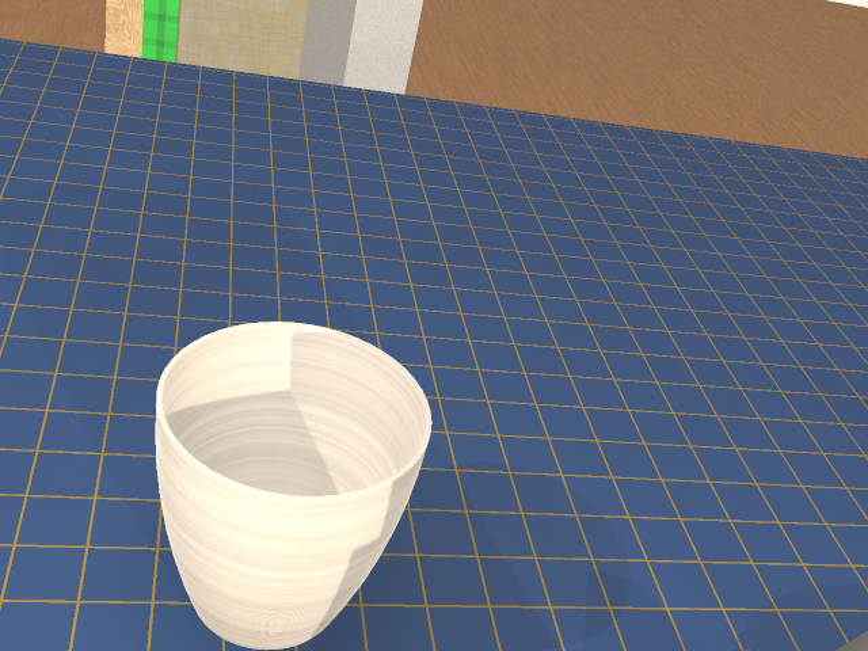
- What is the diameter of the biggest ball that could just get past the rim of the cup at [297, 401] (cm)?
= 7.6
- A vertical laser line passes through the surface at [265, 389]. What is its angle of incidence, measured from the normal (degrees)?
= 83
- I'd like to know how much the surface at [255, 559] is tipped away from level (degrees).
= 83
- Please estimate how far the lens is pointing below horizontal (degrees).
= 33
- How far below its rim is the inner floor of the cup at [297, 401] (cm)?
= 7.5
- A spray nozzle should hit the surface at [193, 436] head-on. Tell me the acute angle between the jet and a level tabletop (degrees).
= 9
